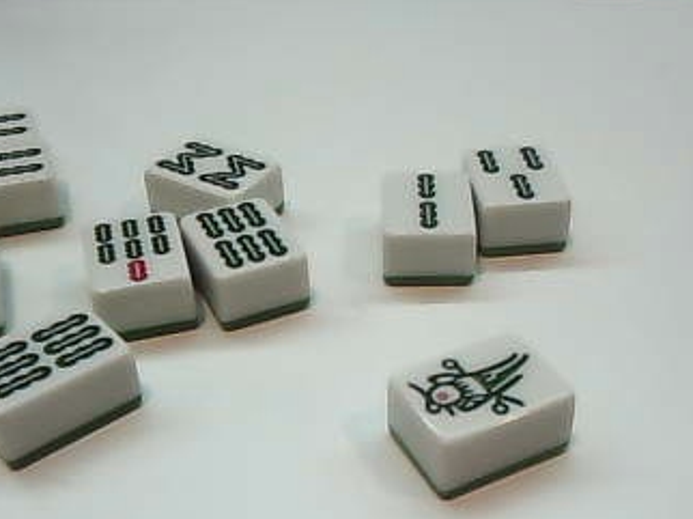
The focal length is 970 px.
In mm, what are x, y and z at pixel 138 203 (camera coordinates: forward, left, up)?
(394, 83, 22)

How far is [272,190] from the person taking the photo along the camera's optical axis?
0.375 metres

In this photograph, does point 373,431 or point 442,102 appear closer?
point 373,431

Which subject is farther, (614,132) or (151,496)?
(614,132)

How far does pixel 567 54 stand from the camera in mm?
501

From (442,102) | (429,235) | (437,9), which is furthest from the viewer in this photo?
(437,9)

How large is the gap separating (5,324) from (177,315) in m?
0.061

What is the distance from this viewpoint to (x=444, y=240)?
0.333 metres

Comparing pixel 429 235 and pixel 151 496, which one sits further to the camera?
pixel 429 235

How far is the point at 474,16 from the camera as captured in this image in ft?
1.799

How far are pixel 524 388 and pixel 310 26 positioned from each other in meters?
0.326

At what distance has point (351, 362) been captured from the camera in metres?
0.310

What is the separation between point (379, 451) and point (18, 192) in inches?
7.07

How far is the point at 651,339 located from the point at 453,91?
0.195 meters

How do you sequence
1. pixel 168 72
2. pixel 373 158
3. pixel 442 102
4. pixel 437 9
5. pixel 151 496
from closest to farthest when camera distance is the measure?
pixel 151 496
pixel 373 158
pixel 442 102
pixel 168 72
pixel 437 9

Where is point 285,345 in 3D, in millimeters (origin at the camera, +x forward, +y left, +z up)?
(318, 20, -28)

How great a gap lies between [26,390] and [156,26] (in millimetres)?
322

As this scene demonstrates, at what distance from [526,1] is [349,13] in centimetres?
10.0

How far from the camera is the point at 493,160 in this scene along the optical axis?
37.0cm

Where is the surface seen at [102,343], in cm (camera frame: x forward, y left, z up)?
(28.8, 7.2, -2.5)

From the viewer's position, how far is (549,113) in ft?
1.472

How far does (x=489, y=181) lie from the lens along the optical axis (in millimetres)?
358

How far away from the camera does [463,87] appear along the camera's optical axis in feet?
1.552
